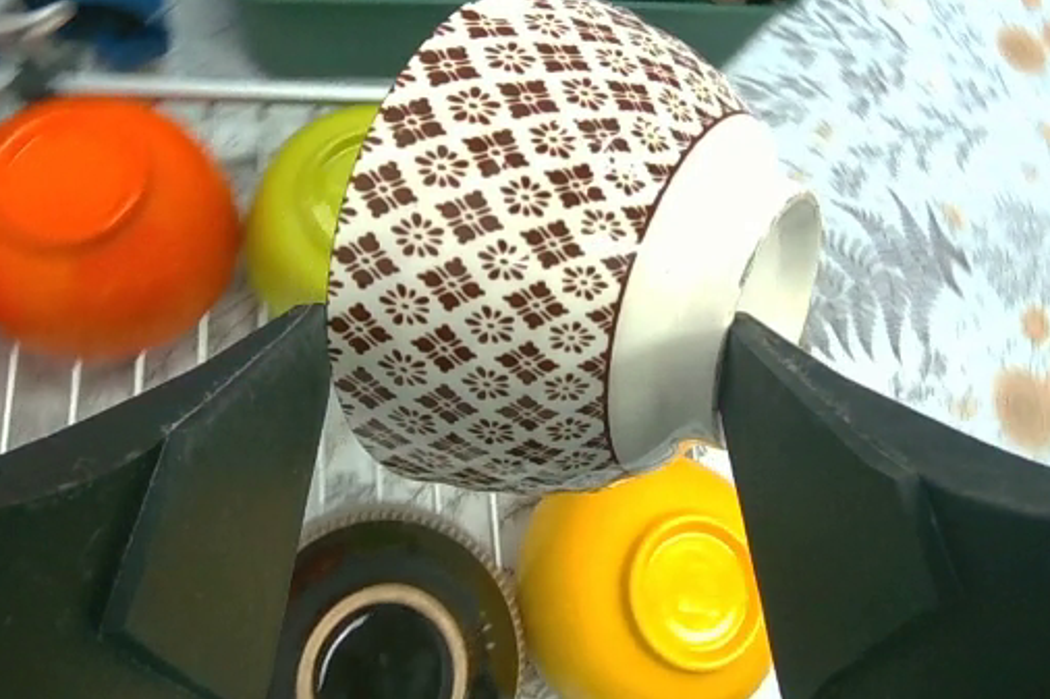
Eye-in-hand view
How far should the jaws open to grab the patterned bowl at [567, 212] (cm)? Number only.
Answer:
6.9
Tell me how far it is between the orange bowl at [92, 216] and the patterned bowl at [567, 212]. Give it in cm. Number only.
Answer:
22.2
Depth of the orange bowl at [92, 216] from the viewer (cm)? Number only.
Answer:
28.4
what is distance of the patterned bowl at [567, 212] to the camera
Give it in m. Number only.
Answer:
0.130
